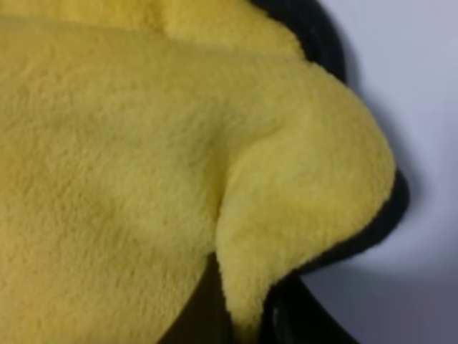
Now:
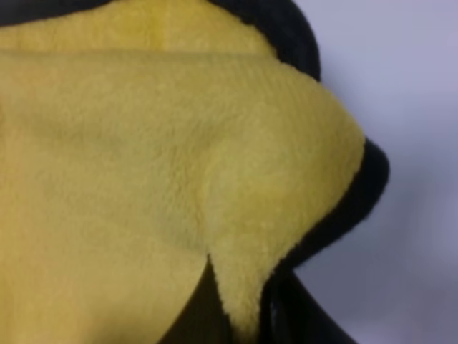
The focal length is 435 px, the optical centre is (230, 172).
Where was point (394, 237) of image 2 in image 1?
out of view
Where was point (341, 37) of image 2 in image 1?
out of view
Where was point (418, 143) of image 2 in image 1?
out of view
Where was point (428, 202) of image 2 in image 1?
out of view
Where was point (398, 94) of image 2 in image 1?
out of view
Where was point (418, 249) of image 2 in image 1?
out of view
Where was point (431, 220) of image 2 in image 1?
out of view
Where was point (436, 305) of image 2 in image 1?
out of view
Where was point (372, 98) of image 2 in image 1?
out of view
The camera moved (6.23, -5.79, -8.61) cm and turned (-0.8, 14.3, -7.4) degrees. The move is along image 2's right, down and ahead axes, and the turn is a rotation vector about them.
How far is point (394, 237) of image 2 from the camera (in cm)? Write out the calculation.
In image 1: out of view, so can't triangulate
Depth by eye: about 24.9 cm
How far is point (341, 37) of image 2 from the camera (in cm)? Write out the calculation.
In image 1: out of view, so can't triangulate
Depth by eye: about 21.6 cm
